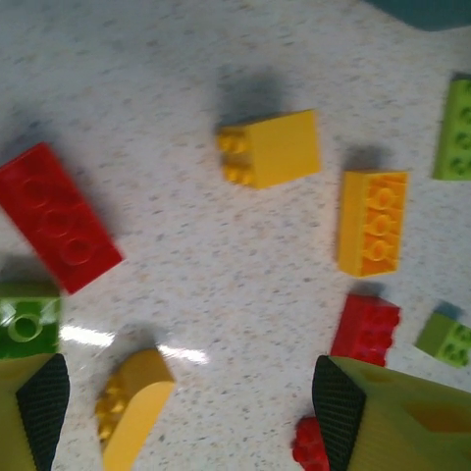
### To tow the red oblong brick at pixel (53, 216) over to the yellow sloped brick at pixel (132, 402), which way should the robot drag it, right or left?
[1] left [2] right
[2]

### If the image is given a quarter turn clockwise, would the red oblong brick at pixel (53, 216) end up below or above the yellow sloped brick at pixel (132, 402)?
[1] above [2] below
[1]

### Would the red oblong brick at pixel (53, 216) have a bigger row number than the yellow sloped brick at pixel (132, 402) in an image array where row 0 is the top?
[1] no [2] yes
[1]

